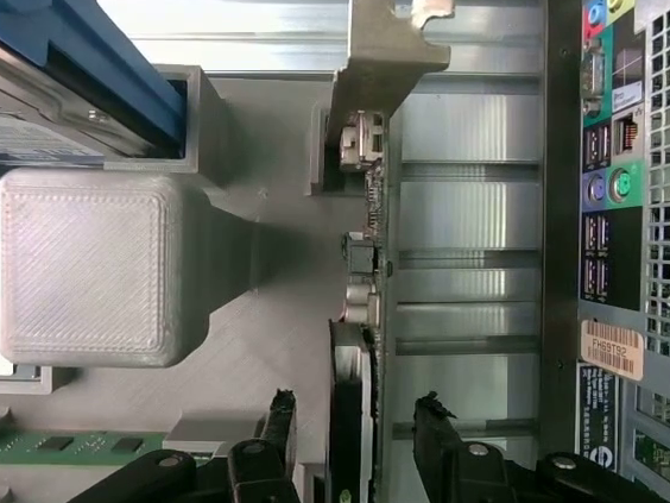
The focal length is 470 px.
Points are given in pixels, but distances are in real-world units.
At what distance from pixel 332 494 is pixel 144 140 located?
12.2cm

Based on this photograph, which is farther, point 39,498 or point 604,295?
point 39,498

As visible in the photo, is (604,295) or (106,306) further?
(604,295)

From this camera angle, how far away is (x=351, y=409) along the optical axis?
0.132 metres

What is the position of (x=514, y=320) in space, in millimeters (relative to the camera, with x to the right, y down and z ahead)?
(83, 32, 215)

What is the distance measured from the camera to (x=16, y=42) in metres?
0.082

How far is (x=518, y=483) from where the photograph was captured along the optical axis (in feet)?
0.306

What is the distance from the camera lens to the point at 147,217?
0.065 meters

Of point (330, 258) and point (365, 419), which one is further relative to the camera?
point (330, 258)

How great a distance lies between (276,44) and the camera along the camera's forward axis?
21.1 cm

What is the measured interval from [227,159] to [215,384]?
99 millimetres

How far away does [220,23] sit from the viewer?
0.691 ft

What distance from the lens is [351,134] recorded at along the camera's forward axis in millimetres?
146

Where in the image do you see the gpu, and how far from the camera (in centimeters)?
(353, 463), 13.2 centimeters

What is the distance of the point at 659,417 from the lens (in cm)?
17.9

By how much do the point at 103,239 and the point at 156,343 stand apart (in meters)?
0.016

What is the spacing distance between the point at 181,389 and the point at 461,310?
0.132m

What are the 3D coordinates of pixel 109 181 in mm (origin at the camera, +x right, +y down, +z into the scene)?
(-32, -10, 66)
